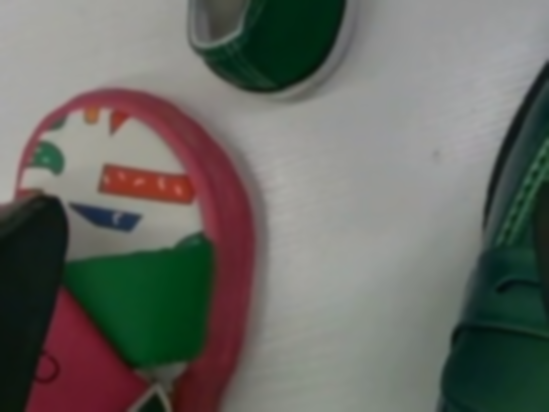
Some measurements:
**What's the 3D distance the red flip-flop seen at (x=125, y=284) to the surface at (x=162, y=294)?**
1.5 cm

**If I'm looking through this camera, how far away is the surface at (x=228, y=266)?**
33.7 cm

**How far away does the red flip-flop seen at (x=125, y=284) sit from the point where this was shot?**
31.3 cm

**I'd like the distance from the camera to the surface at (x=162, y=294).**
31.7 cm

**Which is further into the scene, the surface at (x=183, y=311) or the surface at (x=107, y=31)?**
the surface at (x=107, y=31)

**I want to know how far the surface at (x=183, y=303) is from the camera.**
32.1 cm

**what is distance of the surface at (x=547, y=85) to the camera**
30.4 cm

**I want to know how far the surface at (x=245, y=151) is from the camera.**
36.3 cm

